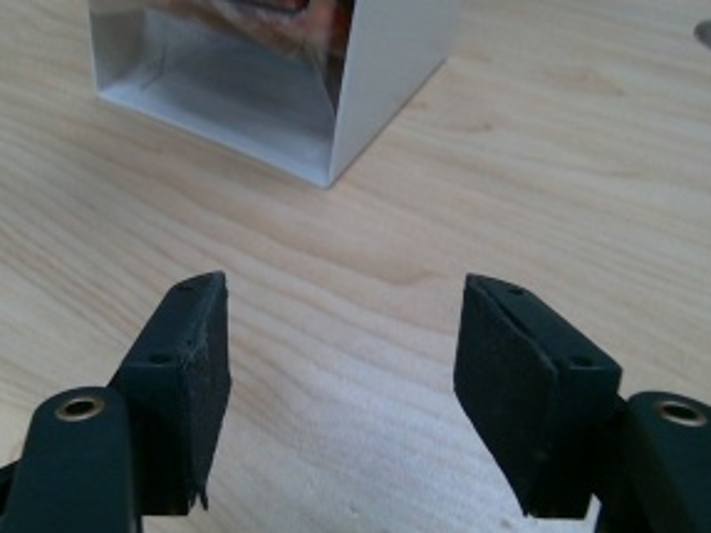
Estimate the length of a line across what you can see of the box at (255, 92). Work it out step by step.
True size ≈ 15.5 cm
Edge pixels: (100, 92), (412, 92)
Size in the image = 412 − 100 = 312 px
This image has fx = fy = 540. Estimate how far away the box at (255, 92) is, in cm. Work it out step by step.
Depth = focal length × true size ÷ size in the image = 540 × 15.5 ÷ 312 = 26.8 cm
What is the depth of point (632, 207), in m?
0.217
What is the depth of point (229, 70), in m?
0.278
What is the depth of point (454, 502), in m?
0.148
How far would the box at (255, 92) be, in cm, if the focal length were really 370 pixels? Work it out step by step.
Depth = focal length × true size ÷ size in the image = 370 × 15.5 ÷ 312 = 18.4 cm
